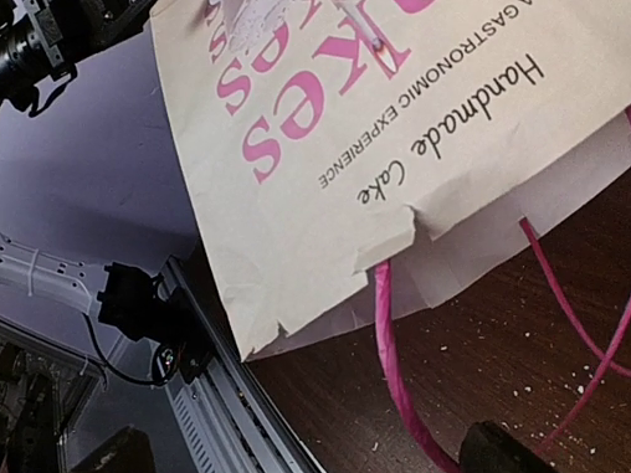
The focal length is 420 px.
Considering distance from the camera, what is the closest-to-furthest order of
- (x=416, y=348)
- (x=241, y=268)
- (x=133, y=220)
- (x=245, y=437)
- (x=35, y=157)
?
(x=241, y=268), (x=416, y=348), (x=245, y=437), (x=35, y=157), (x=133, y=220)

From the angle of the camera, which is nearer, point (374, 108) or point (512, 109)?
point (512, 109)

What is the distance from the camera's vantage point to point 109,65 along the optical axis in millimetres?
621

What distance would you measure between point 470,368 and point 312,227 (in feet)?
0.821

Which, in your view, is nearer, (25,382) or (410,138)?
(410,138)

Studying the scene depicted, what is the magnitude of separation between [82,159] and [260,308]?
0.669m

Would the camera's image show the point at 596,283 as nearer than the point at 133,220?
Yes

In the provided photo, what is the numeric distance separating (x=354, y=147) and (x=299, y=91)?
0.032 m

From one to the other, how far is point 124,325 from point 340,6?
1.746ft

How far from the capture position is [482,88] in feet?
0.270

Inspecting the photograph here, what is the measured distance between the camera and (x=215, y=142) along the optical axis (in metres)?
0.163

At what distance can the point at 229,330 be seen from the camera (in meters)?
0.552

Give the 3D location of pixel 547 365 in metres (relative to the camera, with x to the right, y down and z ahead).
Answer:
(0.168, 0.094, 0.265)

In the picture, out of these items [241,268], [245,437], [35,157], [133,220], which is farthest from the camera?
[133,220]

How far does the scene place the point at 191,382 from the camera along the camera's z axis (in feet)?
1.785

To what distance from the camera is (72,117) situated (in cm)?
61.8

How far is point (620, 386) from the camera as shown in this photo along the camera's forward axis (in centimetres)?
22.0

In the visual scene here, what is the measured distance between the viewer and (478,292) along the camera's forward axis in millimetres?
334

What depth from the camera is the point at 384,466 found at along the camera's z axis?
0.312 metres

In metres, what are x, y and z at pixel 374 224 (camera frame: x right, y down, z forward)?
(0.014, -0.003, 0.101)

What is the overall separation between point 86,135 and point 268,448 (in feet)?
1.901

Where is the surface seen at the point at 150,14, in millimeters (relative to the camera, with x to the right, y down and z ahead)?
(-108, -147, 237)

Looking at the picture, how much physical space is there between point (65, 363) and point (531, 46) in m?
0.902
